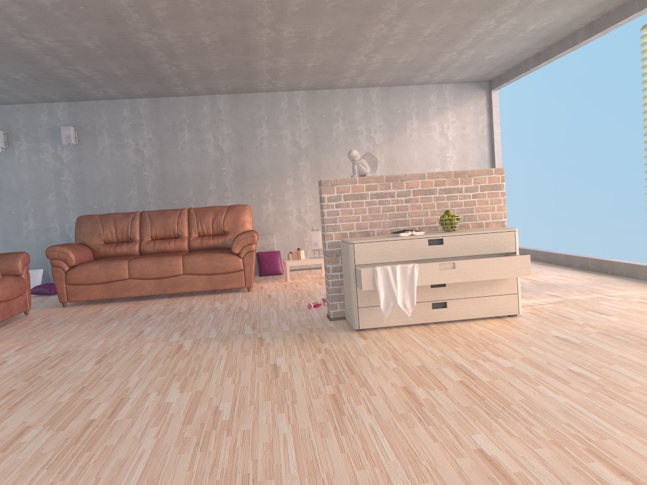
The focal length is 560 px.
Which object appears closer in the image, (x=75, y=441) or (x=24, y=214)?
(x=75, y=441)

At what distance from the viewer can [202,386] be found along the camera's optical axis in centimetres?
279

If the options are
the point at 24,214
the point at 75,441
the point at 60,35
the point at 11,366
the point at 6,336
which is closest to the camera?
the point at 75,441

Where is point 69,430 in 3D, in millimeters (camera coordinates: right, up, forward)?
(-1052, -779, 2323)

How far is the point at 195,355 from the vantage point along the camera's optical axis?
344cm

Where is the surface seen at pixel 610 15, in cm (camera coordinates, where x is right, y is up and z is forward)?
(266, 210, 518)

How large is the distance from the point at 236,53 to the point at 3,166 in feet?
12.5

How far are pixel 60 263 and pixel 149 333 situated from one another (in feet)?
7.20

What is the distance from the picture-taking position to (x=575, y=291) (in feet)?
15.4

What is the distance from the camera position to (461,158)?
7.99m

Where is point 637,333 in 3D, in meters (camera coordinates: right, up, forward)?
(1.81, -0.52, 3.23)

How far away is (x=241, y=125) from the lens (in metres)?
7.63

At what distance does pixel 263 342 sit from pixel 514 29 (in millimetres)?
4038

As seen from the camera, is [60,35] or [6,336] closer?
[6,336]

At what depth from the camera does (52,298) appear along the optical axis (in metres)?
6.66

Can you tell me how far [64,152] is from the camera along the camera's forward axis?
740 cm

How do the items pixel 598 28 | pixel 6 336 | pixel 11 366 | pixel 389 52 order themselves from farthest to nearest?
pixel 389 52 > pixel 598 28 > pixel 6 336 > pixel 11 366

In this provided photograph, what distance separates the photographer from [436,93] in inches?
311

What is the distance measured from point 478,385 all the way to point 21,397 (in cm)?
225

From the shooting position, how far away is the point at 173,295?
615cm

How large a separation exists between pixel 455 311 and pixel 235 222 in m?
3.52

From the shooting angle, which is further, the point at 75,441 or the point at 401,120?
the point at 401,120

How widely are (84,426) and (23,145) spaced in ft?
20.1
